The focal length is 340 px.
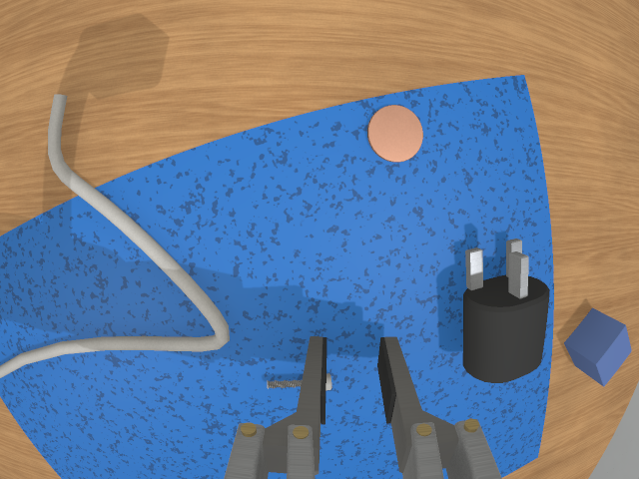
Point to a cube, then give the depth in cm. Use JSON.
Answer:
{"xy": [599, 346], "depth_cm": 13.7}

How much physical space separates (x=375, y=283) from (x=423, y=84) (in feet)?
0.276

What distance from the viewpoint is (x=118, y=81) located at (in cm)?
10.8

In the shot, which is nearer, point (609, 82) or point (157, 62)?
point (157, 62)

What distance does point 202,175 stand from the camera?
0.120 meters

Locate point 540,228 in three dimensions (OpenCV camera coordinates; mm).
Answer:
(108, -6, 141)

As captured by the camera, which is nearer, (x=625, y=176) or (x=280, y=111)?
(x=280, y=111)

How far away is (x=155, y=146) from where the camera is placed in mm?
116

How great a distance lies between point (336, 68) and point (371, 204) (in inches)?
2.15

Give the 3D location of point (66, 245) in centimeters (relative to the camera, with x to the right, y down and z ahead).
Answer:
(-10.9, 0.3, 11.8)

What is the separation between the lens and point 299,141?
121mm

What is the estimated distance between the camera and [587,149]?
0.137 meters

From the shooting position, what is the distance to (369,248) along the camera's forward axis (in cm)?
13.3

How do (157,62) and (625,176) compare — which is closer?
(157,62)

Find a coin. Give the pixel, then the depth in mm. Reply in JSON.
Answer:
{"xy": [394, 133], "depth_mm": 123}

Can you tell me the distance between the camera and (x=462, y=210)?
0.134 metres

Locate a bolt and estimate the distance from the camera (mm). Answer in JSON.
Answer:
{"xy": [295, 383], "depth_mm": 136}

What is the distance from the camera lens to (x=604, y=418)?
0.632 ft

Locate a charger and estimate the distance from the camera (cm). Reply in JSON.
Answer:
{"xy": [503, 318], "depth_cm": 11.3}

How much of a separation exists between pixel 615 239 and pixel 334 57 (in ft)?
0.629

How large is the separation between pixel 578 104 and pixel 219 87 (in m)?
0.175
